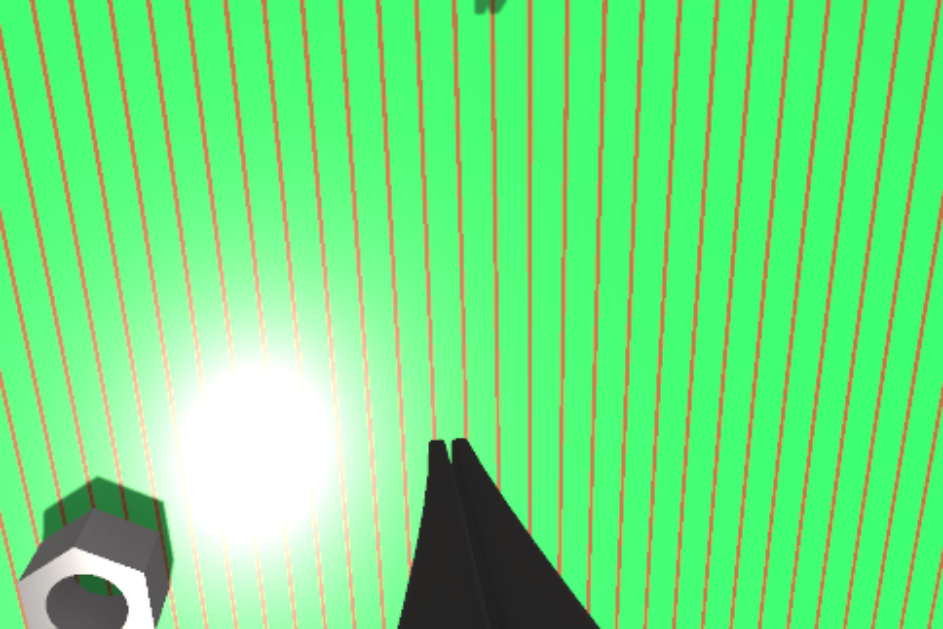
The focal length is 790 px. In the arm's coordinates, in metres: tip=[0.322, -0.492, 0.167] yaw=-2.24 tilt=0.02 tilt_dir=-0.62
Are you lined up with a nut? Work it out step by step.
Nut: pixel (84, 610)
Spot straight below the gripper: (404, 263)
Offset right in the image: about -0.090 m
Offset up in the image: about -0.092 m
Image right, in the arm's axes = (cos(yaw), sin(yaw)) = (cos(-2.24), sin(-2.24)) = (-0.620, -0.784)
Image up, in the arm's axes = (-sin(yaw), cos(yaw)) = (0.784, -0.620)
Move = offset right * image right + offset up * image up = -0.090 * (-0.620, -0.784) + (-0.092) * (0.784, -0.620) = (-0.016, 0.128) m
Goal = tip + move = (0.322, -0.492) + (-0.016, 0.128) = (0.306, -0.364) m
Distance to move = sqrt((-0.016)^2 + 0.128^2) = 0.129 m
Lined up (within 0.02 m)? 0.129 >= 0.02, so no
